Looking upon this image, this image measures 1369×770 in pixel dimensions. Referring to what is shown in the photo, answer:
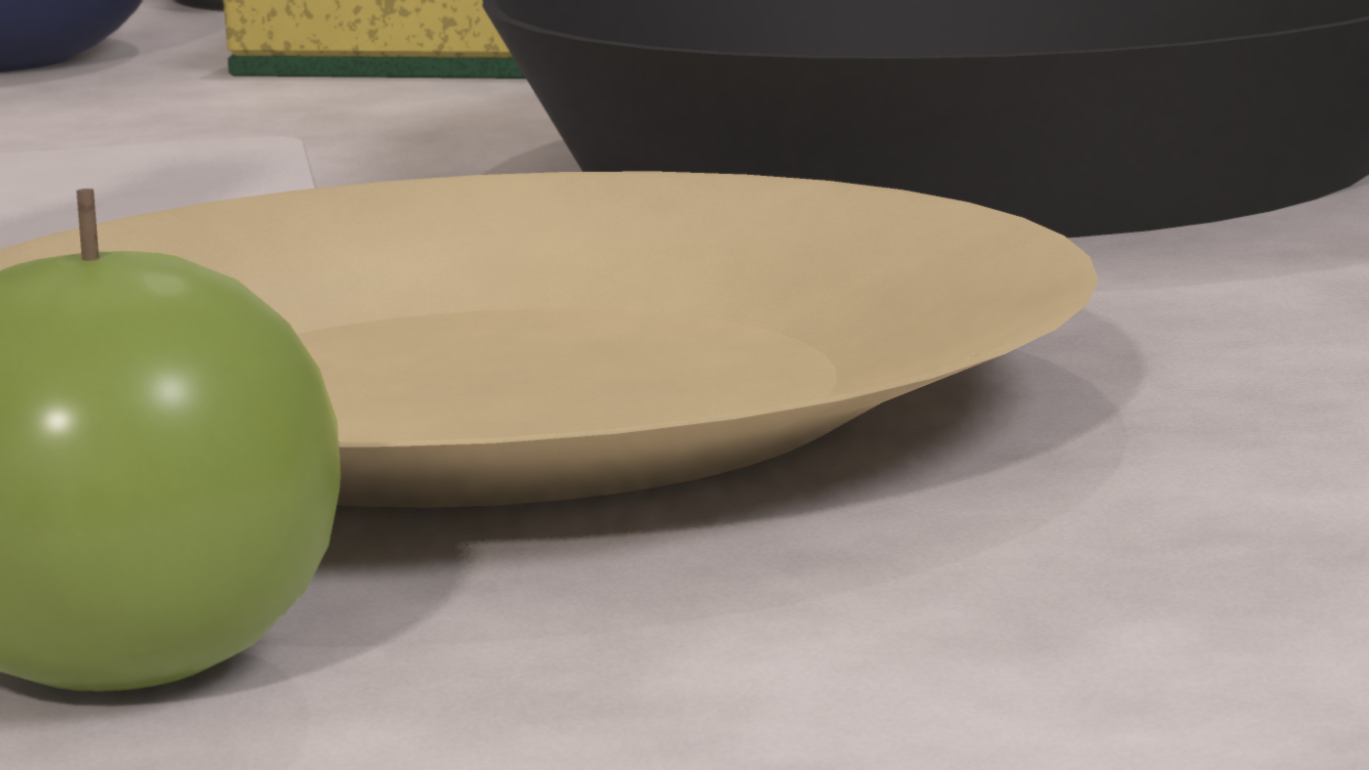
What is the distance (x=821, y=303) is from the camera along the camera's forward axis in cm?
74.9

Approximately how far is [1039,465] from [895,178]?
0.183 metres

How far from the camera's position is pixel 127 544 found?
53.1 cm

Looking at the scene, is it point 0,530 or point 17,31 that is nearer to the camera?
point 0,530

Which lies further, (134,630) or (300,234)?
(300,234)

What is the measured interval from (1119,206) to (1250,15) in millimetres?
175

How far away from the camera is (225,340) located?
54.2 cm

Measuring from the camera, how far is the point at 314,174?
954 mm

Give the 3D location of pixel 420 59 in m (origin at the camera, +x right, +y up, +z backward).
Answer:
(-0.075, 0.093, -1.090)

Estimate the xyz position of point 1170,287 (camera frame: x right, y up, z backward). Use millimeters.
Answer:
(100, 20, -792)

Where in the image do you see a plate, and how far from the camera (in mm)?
(612, 317), 763 mm

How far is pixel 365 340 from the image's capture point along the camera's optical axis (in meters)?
0.751

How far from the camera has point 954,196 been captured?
0.836 metres

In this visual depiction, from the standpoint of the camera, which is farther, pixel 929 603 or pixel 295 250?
pixel 295 250

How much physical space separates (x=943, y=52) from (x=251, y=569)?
0.516 meters

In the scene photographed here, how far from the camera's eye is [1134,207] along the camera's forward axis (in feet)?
2.764

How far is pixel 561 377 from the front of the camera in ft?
2.347
